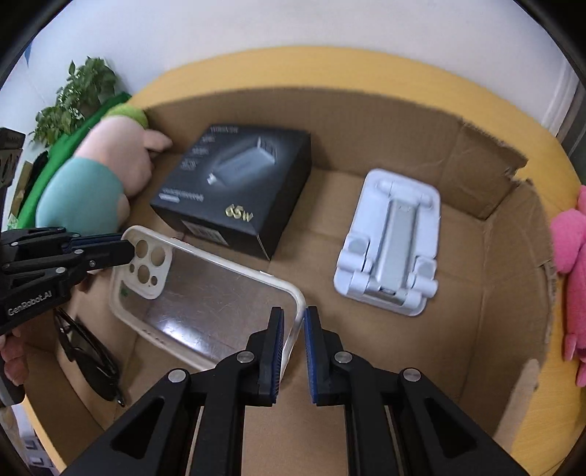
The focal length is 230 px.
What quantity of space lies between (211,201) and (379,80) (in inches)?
6.28

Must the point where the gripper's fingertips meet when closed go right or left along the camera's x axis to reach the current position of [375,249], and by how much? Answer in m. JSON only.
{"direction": "right", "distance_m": 0.051}

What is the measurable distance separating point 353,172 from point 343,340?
0.14 meters

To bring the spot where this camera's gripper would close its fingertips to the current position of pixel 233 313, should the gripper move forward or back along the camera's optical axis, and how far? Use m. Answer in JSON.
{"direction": "forward", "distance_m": 0.025}

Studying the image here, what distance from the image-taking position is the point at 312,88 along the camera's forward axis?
131 millimetres

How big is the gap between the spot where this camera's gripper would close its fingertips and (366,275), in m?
0.05

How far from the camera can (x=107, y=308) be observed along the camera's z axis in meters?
0.17

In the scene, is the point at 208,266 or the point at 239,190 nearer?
the point at 239,190

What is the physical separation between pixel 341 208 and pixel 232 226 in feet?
0.29

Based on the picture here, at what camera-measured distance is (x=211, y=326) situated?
0.15 m

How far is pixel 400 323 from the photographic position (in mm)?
138

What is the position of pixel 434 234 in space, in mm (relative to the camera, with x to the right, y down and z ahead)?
(101, -15, 140)

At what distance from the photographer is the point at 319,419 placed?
0.12 m

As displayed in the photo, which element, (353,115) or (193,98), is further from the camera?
(193,98)

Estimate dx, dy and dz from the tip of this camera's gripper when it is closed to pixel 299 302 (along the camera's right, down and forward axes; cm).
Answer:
(0.3, -0.7, 0.8)

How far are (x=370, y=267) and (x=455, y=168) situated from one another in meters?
0.11

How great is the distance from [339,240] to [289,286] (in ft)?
0.18

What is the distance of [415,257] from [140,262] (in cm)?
20.7

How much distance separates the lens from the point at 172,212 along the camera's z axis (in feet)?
0.49

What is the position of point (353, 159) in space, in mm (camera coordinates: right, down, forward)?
(50, -80, 173)

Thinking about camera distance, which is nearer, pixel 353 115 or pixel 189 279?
pixel 353 115

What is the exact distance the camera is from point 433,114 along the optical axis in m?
0.11

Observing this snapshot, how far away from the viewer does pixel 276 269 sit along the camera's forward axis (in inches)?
6.47

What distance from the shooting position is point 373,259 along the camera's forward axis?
138mm

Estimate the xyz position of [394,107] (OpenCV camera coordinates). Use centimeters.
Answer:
(6.9, -10.1, 12.0)
